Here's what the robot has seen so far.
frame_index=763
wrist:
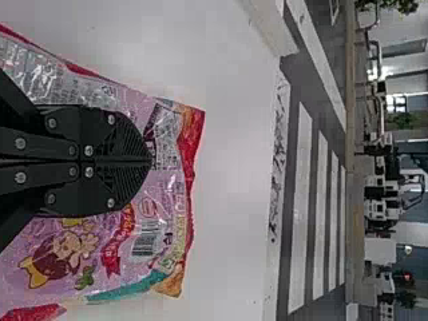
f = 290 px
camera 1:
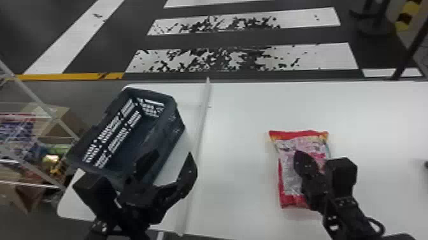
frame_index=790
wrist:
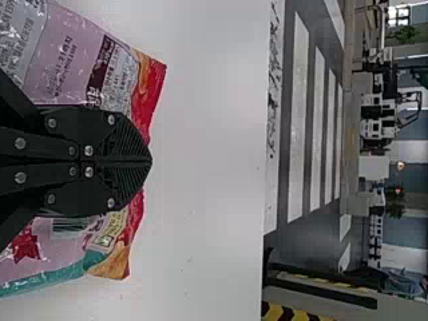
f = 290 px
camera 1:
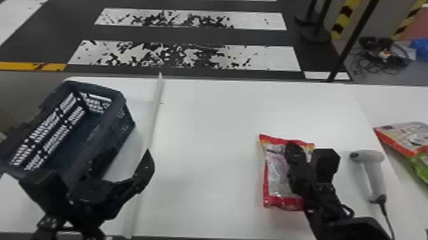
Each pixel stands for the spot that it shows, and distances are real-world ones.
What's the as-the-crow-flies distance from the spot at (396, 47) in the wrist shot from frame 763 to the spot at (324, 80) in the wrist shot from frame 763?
I'd say 10.56 meters.
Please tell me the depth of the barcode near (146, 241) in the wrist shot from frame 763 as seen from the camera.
Around 0.27 meters.
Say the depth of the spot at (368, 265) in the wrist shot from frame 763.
Its depth is about 7.94 meters.
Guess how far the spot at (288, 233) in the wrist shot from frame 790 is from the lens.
Depth: 3.03 meters.
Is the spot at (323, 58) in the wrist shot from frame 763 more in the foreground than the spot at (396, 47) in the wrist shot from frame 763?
yes
